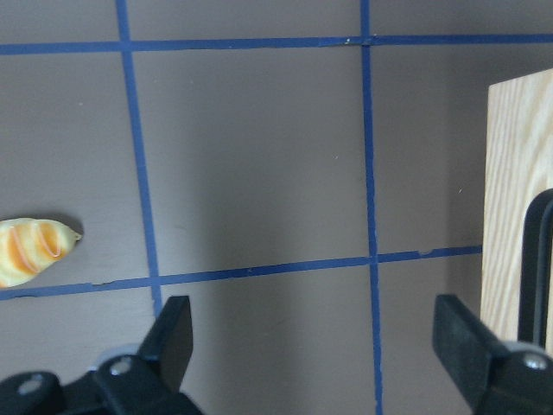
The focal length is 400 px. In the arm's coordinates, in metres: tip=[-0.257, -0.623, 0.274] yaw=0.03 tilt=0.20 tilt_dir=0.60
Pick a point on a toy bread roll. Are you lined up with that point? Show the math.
Toy bread roll: at (33, 244)
Where the gripper would land: (257, 217)
Gap right in the picture ≈ -0.212 m
Gap up in the picture ≈ -0.015 m
Picture right, in the arm's axes = (cos(yaw), sin(yaw)) = (cos(0.03), sin(0.03)) = (1.000, 0.030)
Picture up, in the arm's axes = (-sin(yaw), cos(yaw)) = (-0.030, 1.000)
Move = gap right · picture right + gap up · picture up = -0.212 · (1.000, 0.030) + (-0.015) · (-0.030, 1.000) = (-0.212, -0.021) m
New position = tip + move = (-0.257, -0.623) + (-0.212, -0.021) = (-0.469, -0.644) m
Length of the move = √((-0.212)² + (-0.021)²) = 0.213 m
Lined up (within 0.02 m)? 0.213 ≥ 0.02, so no
